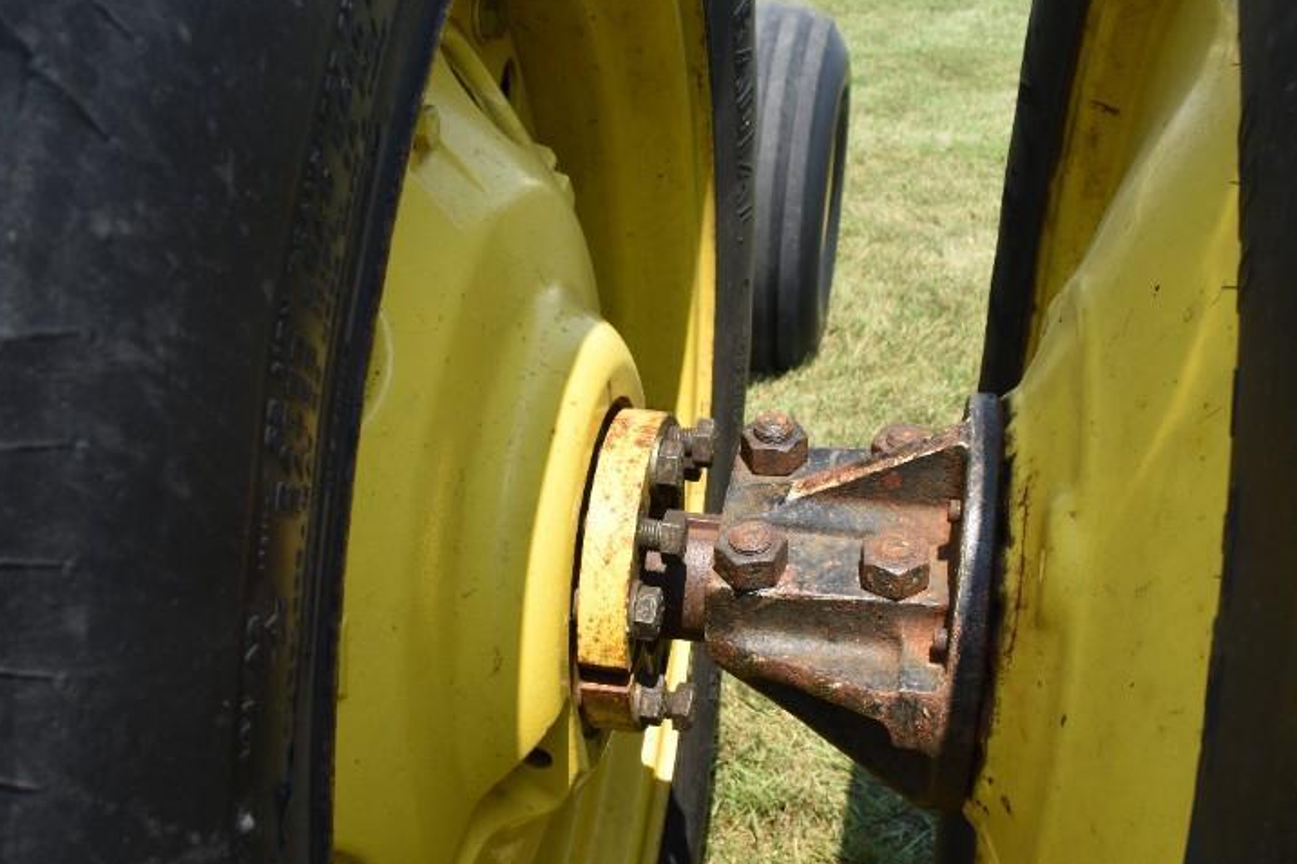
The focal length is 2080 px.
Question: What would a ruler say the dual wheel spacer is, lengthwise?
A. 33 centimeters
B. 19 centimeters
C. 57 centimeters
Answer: A.

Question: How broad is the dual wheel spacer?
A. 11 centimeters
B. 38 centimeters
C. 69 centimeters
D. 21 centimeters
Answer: D.

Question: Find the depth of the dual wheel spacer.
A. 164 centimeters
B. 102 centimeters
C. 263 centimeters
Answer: A.

